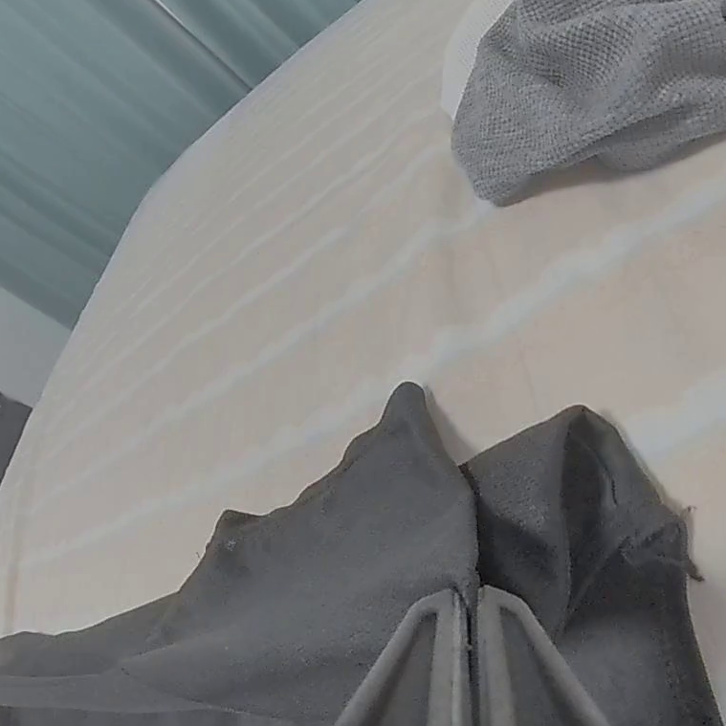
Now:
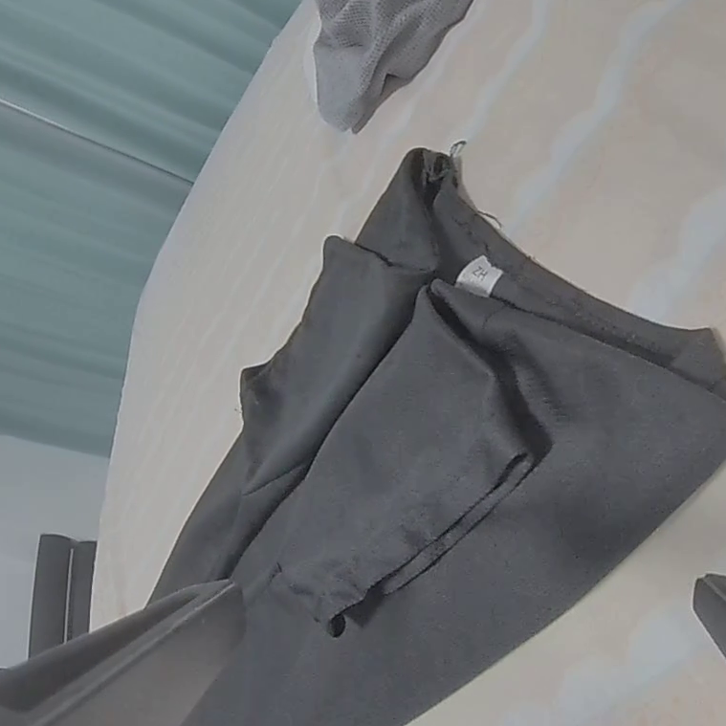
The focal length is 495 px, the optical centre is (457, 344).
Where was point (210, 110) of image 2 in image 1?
[296, 19]
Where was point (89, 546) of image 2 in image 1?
[17, 415]
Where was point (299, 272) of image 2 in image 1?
[343, 380]
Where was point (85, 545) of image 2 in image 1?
[14, 408]
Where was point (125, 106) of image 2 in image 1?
out of view
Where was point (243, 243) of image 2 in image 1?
[276, 240]
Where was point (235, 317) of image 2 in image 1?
[234, 353]
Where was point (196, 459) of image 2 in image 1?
[133, 511]
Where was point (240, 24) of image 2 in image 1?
out of view
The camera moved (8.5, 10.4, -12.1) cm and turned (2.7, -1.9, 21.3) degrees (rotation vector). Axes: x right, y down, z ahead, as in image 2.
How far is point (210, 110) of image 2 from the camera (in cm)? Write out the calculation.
Match in image 1: (296, 19)
Lens distortion: too large to triangulate
Depth ≈ 136.9 cm
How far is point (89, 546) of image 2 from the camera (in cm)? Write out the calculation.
Match in image 1: (17, 415)
Lens distortion: too large to triangulate
Depth ≈ 187.6 cm
